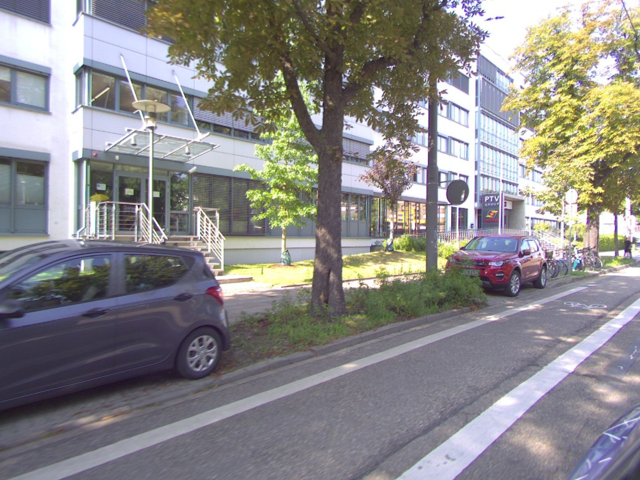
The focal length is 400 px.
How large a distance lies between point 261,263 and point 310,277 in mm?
11155

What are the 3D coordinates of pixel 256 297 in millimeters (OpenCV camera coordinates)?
(-1529, 1329, 9551)

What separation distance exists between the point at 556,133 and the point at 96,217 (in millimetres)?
23596

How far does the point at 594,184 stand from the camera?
850 inches

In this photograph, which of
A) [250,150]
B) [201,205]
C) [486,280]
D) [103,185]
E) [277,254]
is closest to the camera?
[486,280]

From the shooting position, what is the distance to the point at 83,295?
4441 millimetres

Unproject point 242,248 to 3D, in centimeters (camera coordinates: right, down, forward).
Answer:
(-359, 39, 1828)

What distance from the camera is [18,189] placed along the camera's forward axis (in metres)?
13.5

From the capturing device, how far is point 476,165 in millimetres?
40973

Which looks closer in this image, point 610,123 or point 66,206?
point 66,206

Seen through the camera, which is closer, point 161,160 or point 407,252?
point 161,160

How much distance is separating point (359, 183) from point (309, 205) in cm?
417

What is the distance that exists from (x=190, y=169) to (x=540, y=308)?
12.7 m

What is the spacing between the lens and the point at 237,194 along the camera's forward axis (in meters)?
18.4

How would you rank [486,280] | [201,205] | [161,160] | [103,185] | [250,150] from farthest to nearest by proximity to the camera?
[250,150] → [201,205] → [161,160] → [103,185] → [486,280]

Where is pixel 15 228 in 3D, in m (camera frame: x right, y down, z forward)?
(-10.61, -0.37, 13.33)

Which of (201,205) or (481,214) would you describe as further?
(481,214)

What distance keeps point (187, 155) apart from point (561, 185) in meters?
16.2

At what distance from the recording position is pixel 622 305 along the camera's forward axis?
31.7ft

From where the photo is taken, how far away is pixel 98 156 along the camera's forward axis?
44.6 feet

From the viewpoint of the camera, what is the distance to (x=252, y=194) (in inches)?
650

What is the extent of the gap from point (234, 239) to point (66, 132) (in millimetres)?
7660

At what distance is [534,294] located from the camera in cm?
1187
